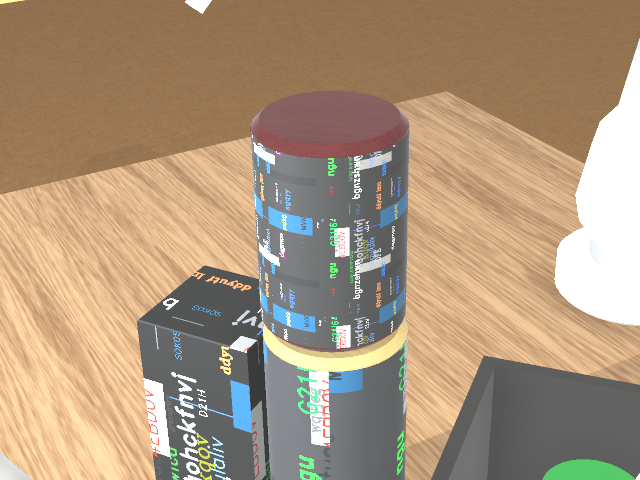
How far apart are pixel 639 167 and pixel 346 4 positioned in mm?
3869

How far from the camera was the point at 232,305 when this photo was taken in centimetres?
60.7

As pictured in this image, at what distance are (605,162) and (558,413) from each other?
11.00 inches

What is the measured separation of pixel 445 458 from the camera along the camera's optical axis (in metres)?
0.612

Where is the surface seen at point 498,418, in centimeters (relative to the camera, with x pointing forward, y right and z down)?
(70.7, 11.6, 11.6)

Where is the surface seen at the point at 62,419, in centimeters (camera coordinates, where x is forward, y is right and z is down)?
(84.6, -20.0, 13.9)

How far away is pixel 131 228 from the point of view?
1.123m

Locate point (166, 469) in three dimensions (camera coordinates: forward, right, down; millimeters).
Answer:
(641, -90, 135)

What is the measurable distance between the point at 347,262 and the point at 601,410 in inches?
10.08

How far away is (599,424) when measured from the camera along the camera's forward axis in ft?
2.236

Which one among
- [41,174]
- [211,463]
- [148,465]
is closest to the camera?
[211,463]

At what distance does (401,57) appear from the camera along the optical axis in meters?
4.022

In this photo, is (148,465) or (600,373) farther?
(600,373)

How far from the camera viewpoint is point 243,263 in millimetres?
1054

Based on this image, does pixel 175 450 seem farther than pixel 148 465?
No

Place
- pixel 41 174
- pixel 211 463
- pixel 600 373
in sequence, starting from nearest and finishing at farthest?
pixel 211 463 → pixel 600 373 → pixel 41 174

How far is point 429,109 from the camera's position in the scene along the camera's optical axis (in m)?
1.394

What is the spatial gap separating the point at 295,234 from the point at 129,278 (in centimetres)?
56.2

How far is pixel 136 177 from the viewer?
4.043ft

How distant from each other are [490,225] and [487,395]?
0.452m

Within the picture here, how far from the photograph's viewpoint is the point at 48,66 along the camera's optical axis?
4.018 m

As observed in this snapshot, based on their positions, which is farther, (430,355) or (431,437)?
(430,355)

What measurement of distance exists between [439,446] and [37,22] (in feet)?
13.256
